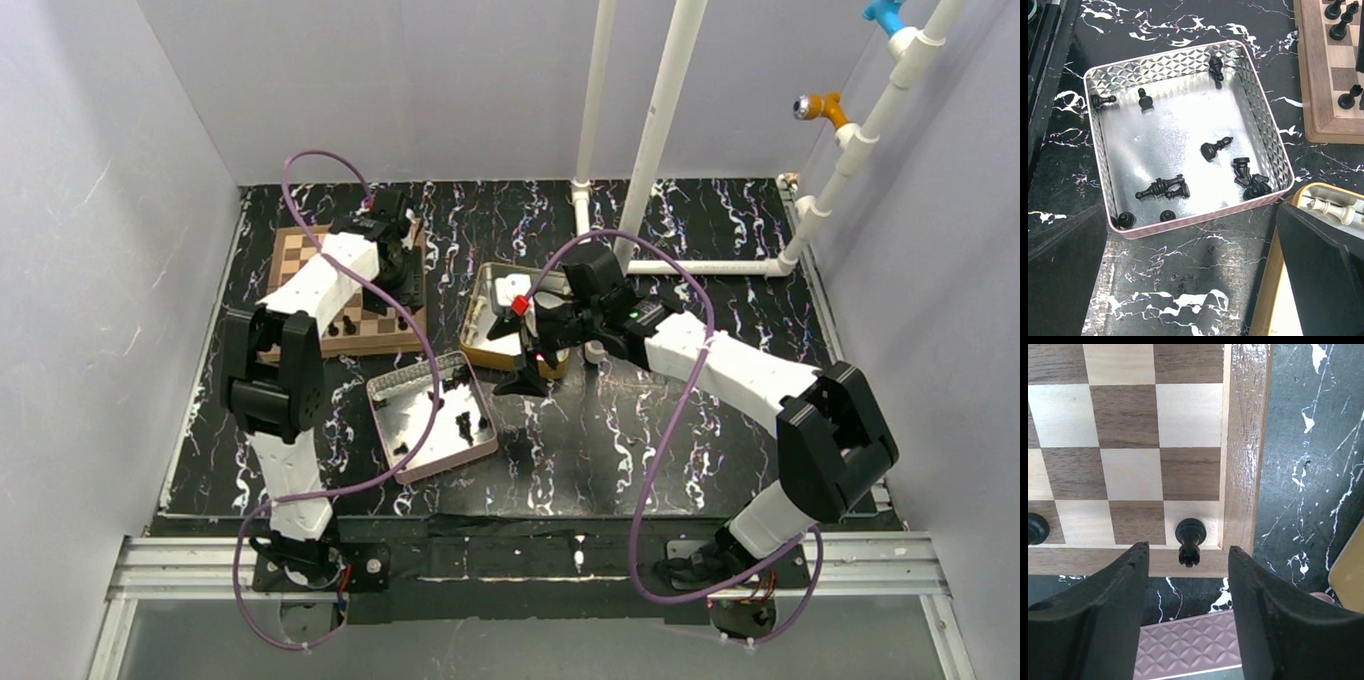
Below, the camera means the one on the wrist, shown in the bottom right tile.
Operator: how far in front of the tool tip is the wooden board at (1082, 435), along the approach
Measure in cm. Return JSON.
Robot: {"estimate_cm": 4.4}
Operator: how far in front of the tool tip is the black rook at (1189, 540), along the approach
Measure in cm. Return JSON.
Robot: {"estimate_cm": 1.3}
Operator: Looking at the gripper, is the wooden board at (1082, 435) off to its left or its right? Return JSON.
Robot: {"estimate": "left"}
